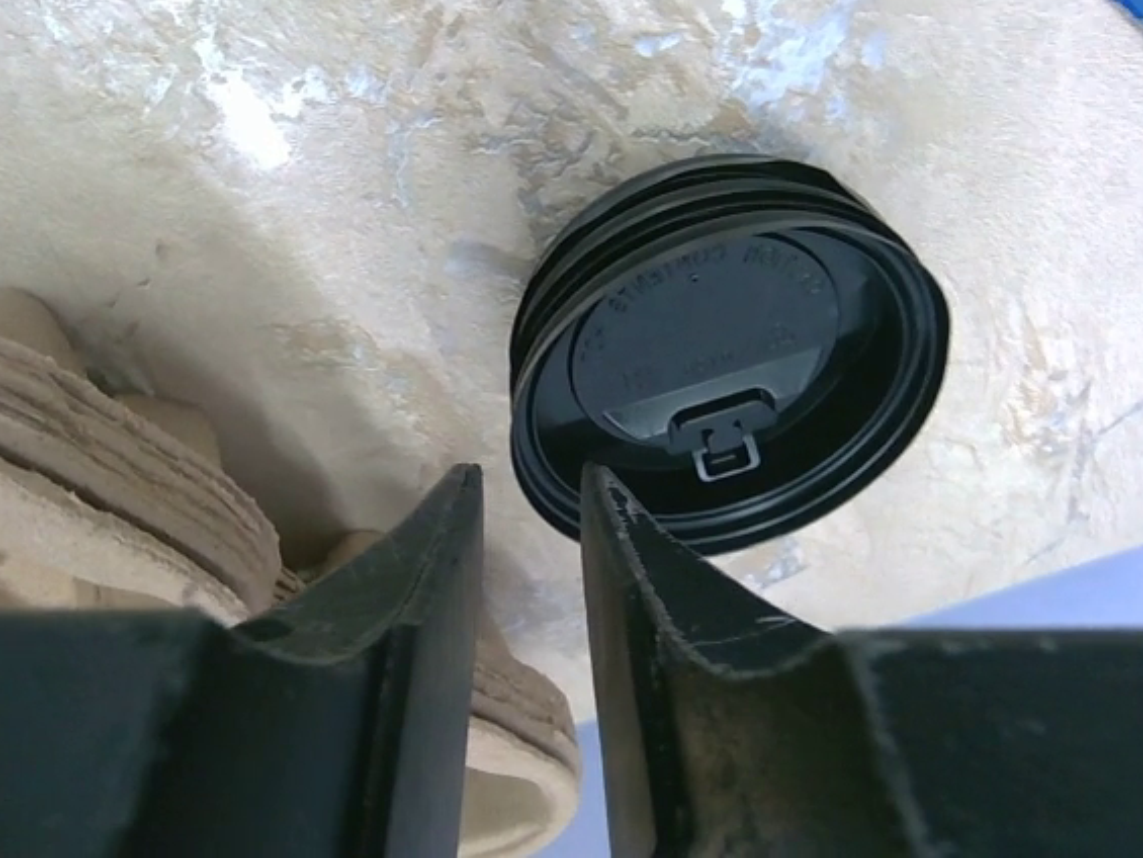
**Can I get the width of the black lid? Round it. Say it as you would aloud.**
nine centimetres

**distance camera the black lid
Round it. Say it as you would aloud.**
seventeen centimetres

